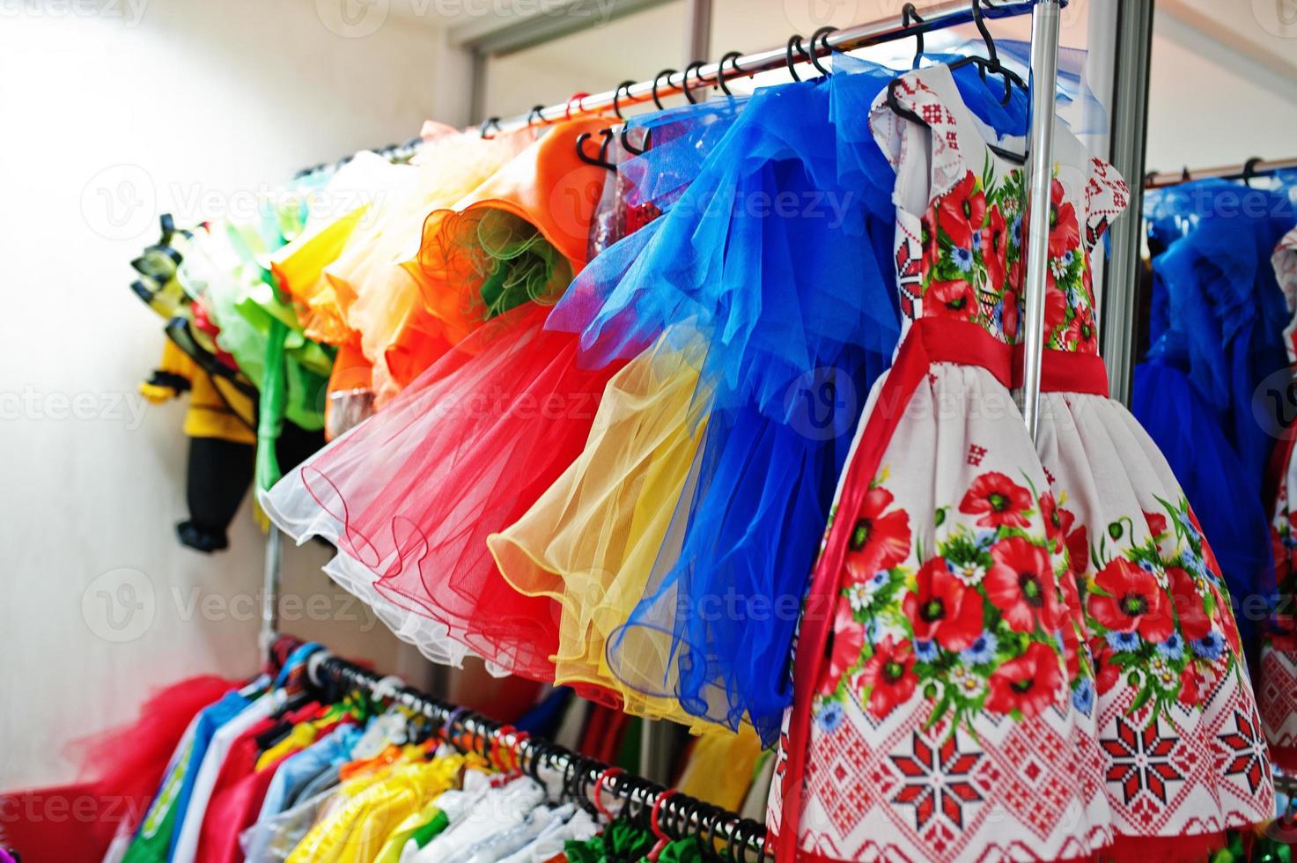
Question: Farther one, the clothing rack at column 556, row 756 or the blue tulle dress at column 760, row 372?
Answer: The clothing rack

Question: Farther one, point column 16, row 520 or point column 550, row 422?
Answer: Point column 16, row 520

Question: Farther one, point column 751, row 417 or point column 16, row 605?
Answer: Point column 16, row 605

